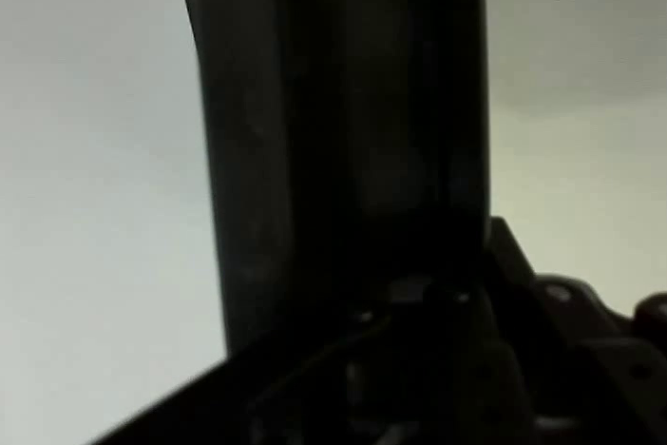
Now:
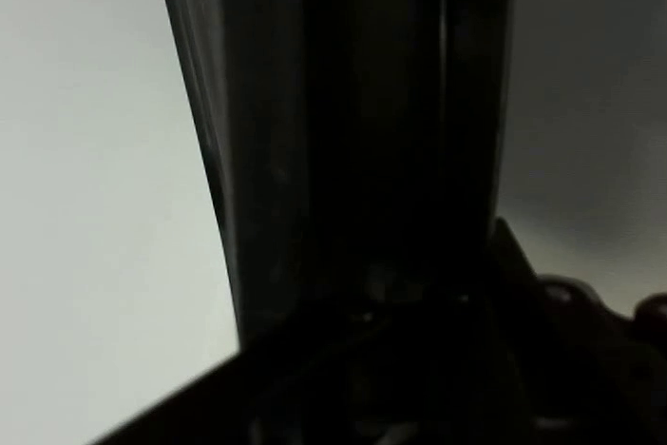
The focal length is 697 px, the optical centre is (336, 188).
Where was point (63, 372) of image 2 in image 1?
hidden
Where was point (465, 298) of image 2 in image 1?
on the gripper
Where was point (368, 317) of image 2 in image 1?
on the gripper
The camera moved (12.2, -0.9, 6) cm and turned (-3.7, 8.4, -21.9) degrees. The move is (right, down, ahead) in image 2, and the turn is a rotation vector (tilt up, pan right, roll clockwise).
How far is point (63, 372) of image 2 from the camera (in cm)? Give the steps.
Same point in image 1: hidden, so can't triangulate
Estimated depth ~ 59.9 cm
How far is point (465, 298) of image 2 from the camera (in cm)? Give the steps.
Same point in image 1: it moves with the camera, so can't triangulate
Estimated depth ~ 12.8 cm
